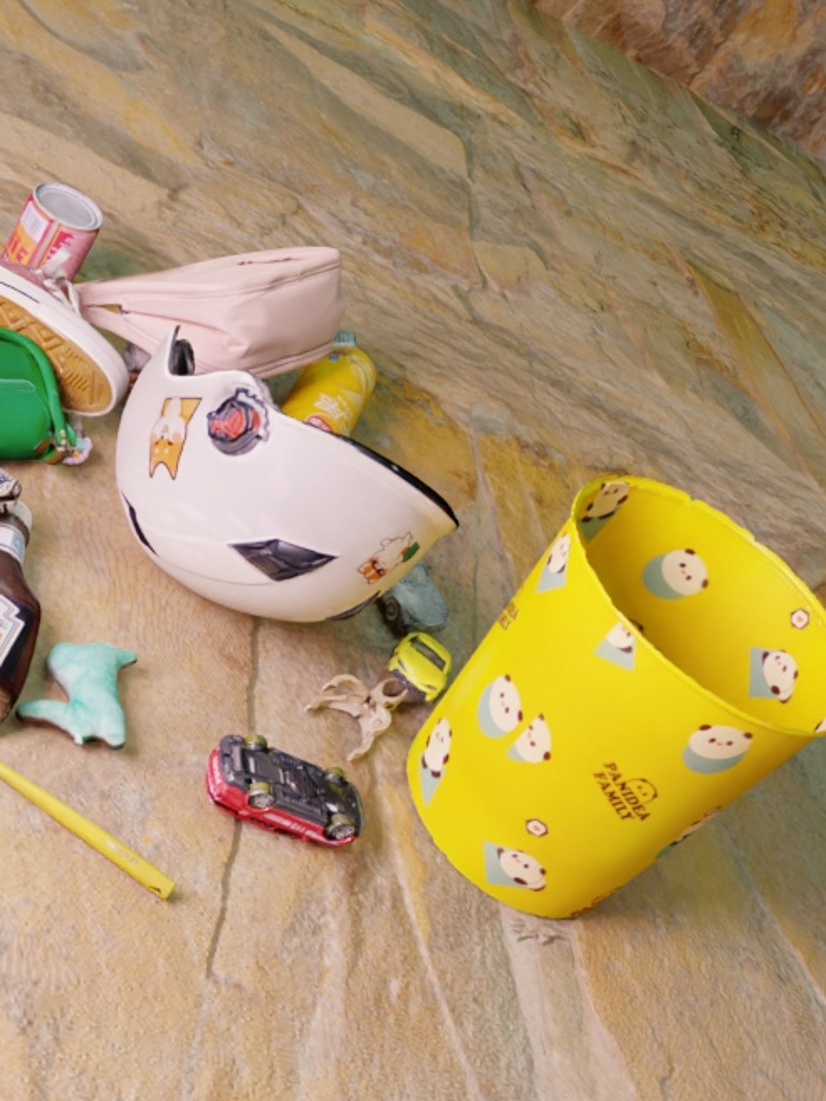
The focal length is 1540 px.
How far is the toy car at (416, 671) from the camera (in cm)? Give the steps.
Opposite edges: (397, 643), (447, 684)
True span parallel to the image plane ≈ 5.1 cm
Span in pixels = sqrt((447 - 397)^2 + (684 - 643)^2) = 65 px
Distance from the camera = focal length * true span / span in pixels = 1540 * 5.1 / 65 = 120.8 cm
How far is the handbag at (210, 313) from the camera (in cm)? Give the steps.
Opposite edges: (80, 313), (340, 274)
True span parallel to the image plane ≈ 22.8 cm
Span in pixels = sqrt((340 - 80)^2 + (313 - 274)^2) = 263 px
Distance from the camera = focal length * true span / span in pixels = 1540 * 22.8 / 263 = 133.5 cm
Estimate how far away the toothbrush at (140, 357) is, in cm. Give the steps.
Opposite edges: (126, 366), (360, 347)
True span parallel to the image plane ≈ 21.1 cm
Span in pixels = sqrt((360 - 126)^2 + (366 - 347)^2) = 235 px
Distance from the camera = focal length * true span / span in pixels = 1540 * 21.1 / 235 = 138.3 cm
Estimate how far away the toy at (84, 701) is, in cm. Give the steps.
Opposite edges: (16, 711), (123, 711)
True span parallel to the image plane ≈ 7.1 cm
Span in pixels = 123 - 16 = 107 px
Distance from the camera = focal length * true span / span in pixels = 1540 * 7.1 / 107 = 102.2 cm
